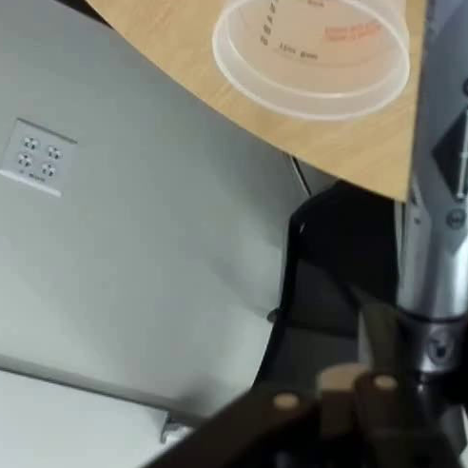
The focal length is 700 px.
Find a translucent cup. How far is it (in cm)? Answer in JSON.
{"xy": [311, 39], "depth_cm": 37.2}
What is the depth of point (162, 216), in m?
1.403
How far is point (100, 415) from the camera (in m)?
1.286
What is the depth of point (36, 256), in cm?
126.2
